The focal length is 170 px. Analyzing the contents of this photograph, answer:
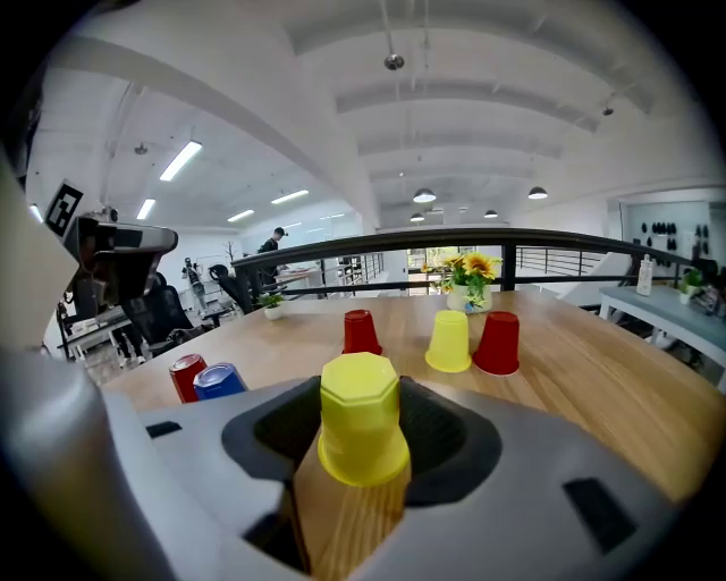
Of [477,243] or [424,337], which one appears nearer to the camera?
[424,337]

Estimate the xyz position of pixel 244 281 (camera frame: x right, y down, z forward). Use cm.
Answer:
(-79.2, -9.4, 102.4)

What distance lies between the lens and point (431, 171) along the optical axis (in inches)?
164.46

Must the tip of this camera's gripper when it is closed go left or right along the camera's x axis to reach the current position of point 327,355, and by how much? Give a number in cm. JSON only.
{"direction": "left", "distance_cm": 5.8}

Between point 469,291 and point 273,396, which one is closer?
point 273,396

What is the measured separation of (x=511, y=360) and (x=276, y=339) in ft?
1.535

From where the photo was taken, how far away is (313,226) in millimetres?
5303

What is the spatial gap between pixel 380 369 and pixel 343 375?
2.3 centimetres

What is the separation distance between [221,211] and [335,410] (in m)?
7.079

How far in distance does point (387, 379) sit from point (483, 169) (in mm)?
6243

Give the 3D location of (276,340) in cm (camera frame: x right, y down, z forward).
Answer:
(-20.8, 11.0, 38.4)

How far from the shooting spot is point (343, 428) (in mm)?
85

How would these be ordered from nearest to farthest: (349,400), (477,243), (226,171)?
(349,400)
(477,243)
(226,171)

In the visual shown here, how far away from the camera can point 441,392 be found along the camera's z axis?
0.069 meters

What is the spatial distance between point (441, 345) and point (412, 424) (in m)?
0.181

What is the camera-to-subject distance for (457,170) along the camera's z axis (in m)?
3.944

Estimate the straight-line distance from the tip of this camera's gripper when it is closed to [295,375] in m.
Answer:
0.196

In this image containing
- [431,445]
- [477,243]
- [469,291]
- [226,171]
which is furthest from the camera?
[226,171]

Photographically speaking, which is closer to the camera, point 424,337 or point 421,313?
point 424,337

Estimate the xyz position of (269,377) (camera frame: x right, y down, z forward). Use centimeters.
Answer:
(-15.4, 13.6, 25.1)

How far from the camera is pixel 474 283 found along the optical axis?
1.212 ft

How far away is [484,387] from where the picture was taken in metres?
0.179

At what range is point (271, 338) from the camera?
0.398 meters

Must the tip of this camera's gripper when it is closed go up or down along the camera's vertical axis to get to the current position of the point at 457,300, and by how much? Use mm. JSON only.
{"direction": "up", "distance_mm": 42}

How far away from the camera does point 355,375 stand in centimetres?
9.9

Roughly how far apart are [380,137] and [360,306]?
4.288 metres

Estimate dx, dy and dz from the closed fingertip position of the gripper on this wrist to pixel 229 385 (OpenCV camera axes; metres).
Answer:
(-0.122, 0.034, 0.025)
